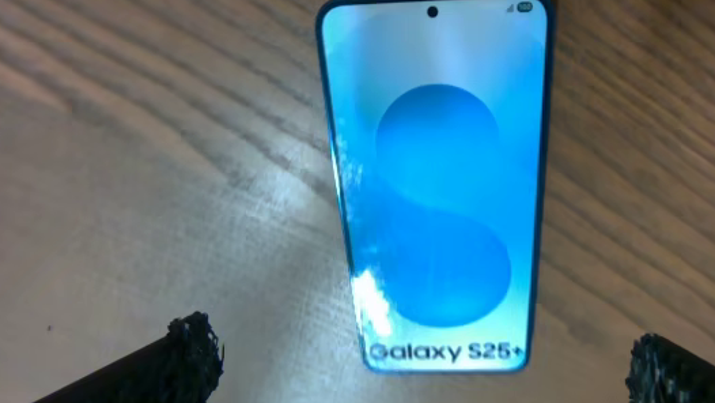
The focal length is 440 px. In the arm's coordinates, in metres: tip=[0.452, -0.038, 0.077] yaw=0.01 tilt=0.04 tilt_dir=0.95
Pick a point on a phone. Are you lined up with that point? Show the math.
Phone: pixel (437, 59)
Going straight down, the gripper lands at: (415, 206)
Offset right in the picture ~ 0.008 m
Offset up in the picture ~ 0.053 m
Picture right, in the arm's axes = (cos(yaw), sin(yaw)) = (cos(0.01), sin(0.01)) = (1.000, 0.010)
Picture up, in the arm's axes = (-sin(yaw), cos(yaw)) = (-0.010, 1.000)
Move = offset right * picture right + offset up * picture up = 0.008 * (1.000, 0.010) + 0.053 * (-0.010, 1.000) = (0.007, 0.053) m
Goal = tip + move = (0.452, -0.038) + (0.007, 0.053) = (0.459, 0.015) m
Length of the move = sqrt(0.007**2 + 0.053**2) = 0.053 m
Lined up (within 0.02 m)? 0.053 >= 0.02, so no
